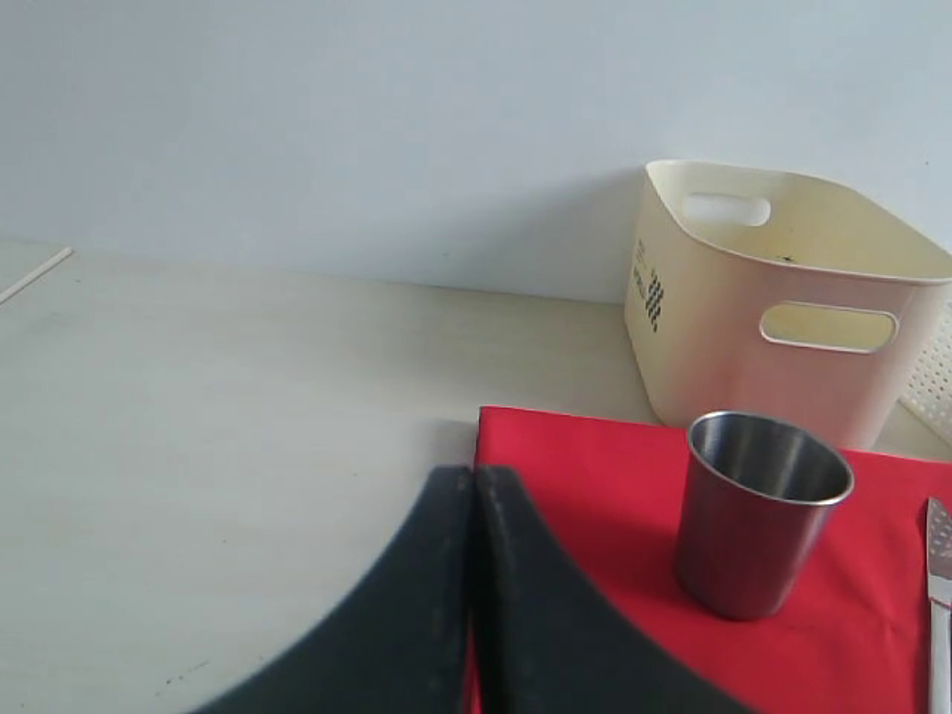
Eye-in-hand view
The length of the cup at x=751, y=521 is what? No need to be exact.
About 10cm.

